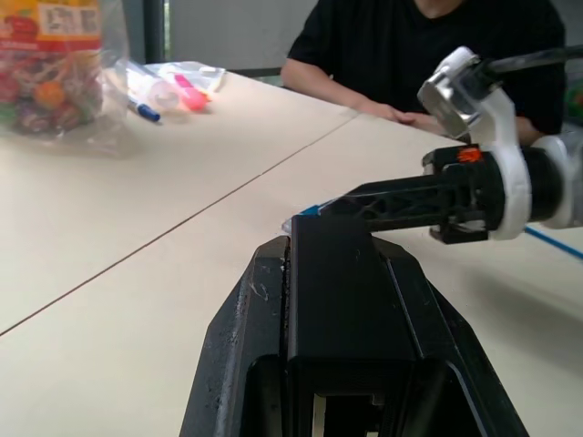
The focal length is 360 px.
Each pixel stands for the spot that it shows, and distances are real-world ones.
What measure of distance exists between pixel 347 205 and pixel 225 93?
467mm

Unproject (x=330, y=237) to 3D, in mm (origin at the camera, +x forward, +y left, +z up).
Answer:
(78, -8, -4)

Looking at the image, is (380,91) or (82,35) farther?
(380,91)

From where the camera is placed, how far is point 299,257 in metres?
0.071

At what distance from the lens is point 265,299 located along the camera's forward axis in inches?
2.55

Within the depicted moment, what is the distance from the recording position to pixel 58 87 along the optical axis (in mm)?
328

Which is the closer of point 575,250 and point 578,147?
point 578,147

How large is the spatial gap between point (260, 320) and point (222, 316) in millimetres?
10

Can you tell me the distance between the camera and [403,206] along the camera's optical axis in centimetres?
19.8

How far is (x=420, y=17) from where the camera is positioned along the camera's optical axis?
779 mm

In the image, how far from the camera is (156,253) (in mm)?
234

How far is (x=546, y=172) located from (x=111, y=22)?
1.239 ft

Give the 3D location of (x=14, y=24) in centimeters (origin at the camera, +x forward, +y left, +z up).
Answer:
(28.6, 22.4, 15.9)

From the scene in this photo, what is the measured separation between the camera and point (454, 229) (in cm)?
20.5

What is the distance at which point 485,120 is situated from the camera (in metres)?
0.200

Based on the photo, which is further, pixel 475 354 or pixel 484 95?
pixel 484 95

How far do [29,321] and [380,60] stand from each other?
839mm

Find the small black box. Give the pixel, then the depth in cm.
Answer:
(332, 291), 6.3 cm
